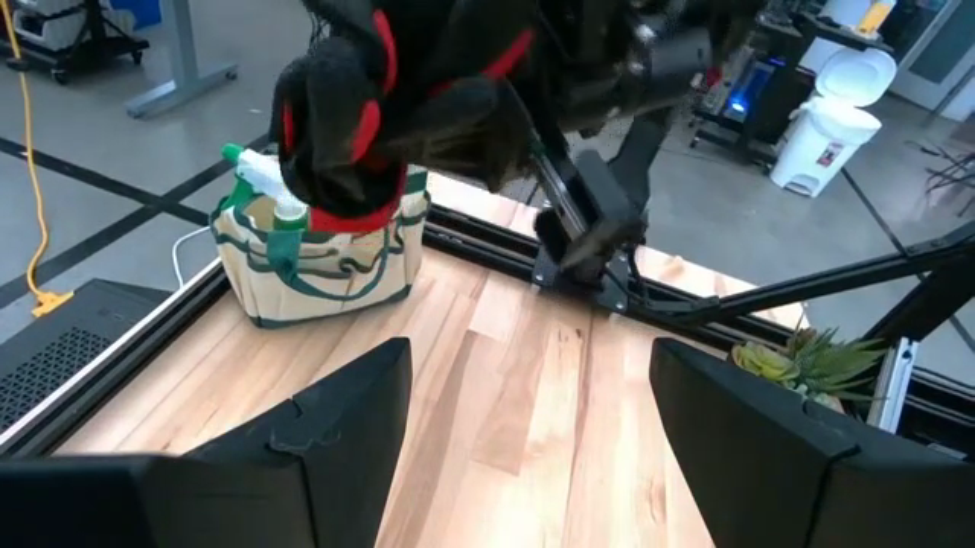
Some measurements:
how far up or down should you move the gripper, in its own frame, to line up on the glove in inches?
That's 2.2 in up, gripper frame.

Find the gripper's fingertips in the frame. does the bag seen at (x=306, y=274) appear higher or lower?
The bag seen at (x=306, y=274) is higher in the frame.

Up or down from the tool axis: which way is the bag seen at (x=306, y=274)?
In the gripper frame, pointing straight at the bag seen at (x=306, y=274) requires the gripper to move down.

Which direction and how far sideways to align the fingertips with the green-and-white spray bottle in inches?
Something like 8.1 in to the left.

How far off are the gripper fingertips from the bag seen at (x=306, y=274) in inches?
Approximately 14.1 in.

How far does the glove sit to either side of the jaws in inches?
1.9 in to the left to line up with the glove.

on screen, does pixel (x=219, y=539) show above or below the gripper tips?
Pixel (x=219, y=539) appears below the gripper tips in the picture.

